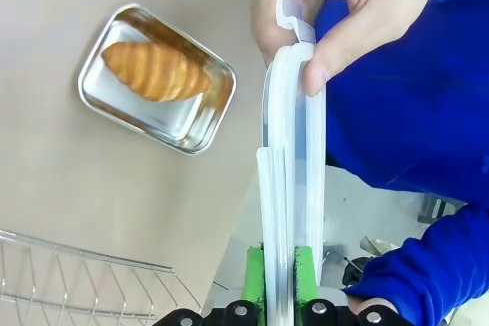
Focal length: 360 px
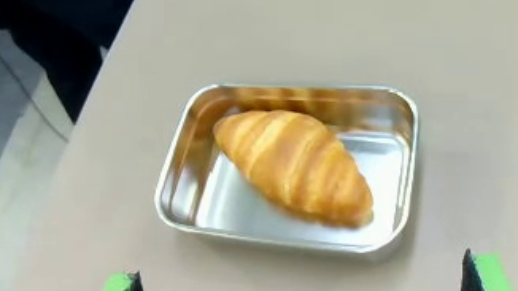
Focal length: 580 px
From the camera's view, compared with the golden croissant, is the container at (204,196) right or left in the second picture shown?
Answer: Left.
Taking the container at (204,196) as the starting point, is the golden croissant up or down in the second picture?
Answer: Up.
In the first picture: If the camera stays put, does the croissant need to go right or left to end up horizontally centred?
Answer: Right.
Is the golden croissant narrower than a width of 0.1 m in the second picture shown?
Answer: Yes.
